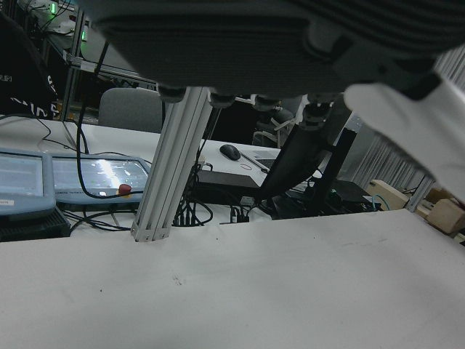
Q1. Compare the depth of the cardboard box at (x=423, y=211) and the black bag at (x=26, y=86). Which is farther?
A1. the cardboard box

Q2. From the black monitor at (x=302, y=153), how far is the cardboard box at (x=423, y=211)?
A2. Approximately 788 mm.

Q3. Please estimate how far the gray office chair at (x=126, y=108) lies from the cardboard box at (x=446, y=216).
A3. The distance is about 1307 mm.

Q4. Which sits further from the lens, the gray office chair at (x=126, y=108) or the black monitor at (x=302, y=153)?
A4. That's the gray office chair.

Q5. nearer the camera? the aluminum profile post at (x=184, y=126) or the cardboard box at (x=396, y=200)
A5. The aluminum profile post is nearer.

